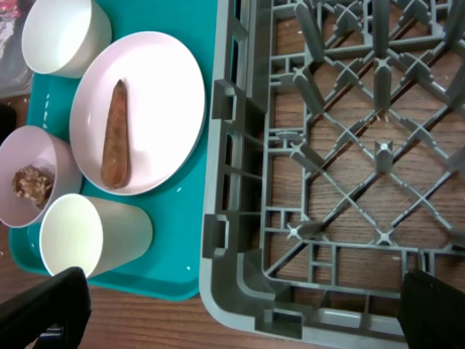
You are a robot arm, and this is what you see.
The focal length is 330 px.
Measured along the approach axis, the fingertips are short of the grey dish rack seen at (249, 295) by 4.3 inches.
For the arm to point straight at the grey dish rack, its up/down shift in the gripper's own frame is 4.6 inches down.
